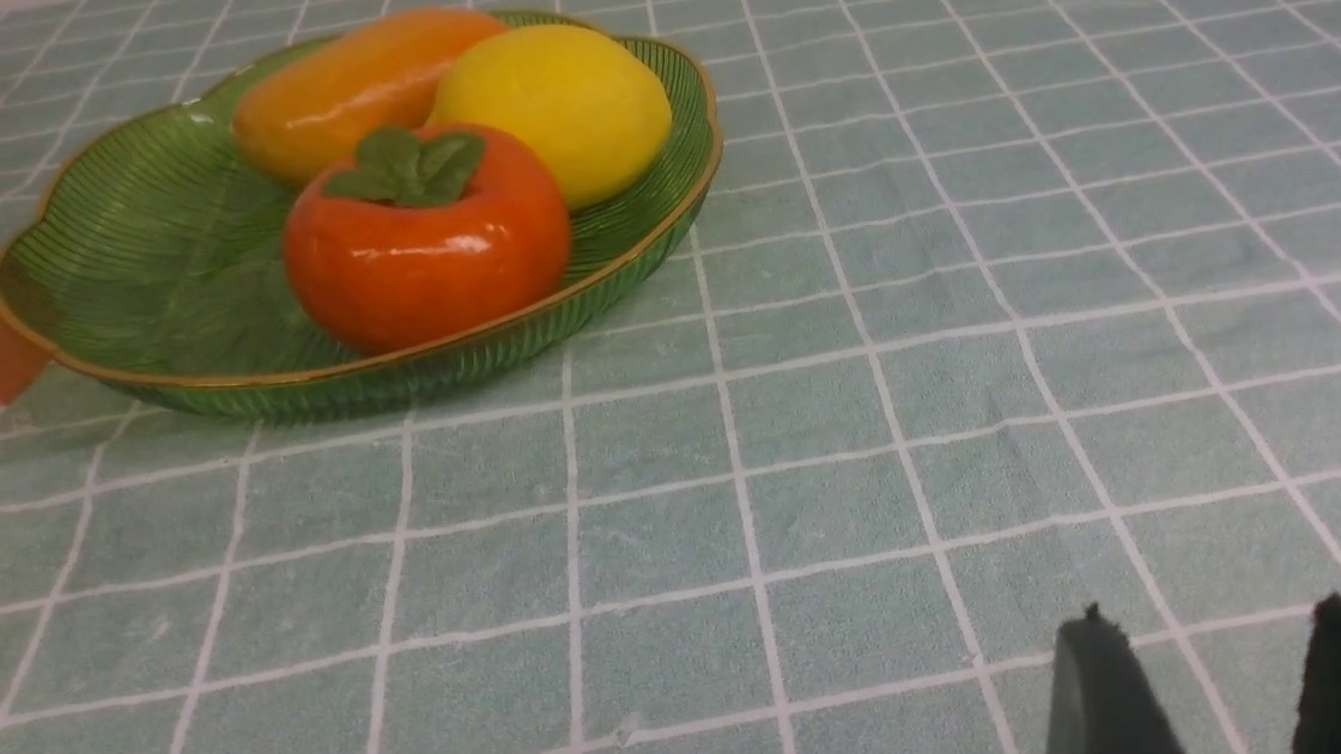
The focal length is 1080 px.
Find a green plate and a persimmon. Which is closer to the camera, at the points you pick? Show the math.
Green plate: at (143, 274), depth ~ 40.4 cm
Persimmon: at (426, 239), depth ~ 31.4 cm
Depths: 31.4 < 40.4
Closer to the camera: persimmon
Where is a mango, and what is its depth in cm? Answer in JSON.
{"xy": [346, 78], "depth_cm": 41.4}
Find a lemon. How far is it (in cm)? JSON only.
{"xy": [550, 95], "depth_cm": 37.3}
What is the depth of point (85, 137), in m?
0.51
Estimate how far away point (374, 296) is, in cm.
31.3
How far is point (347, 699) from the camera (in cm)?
26.6
